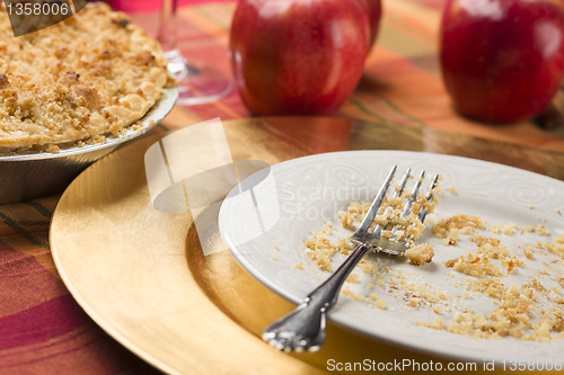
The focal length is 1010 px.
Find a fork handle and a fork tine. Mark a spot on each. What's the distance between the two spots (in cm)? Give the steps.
Fork handle: pixel (335, 280), depth: about 53.2 cm
Fork tine: pixel (376, 204), depth: about 63.5 cm
Difference across the image: about 4.9 cm
Depth difference = 63.5 - 53.2 = 10.3 cm
Straight-line distance = sqrt(difference across the image^2 + depth difference^2) = sqrt(4.9^2 + 10.3^2) = 11.4 cm
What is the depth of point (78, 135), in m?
0.64
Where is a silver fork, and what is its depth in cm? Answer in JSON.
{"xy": [326, 294], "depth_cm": 51.7}
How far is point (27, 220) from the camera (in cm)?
63.2
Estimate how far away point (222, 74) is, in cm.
92.2
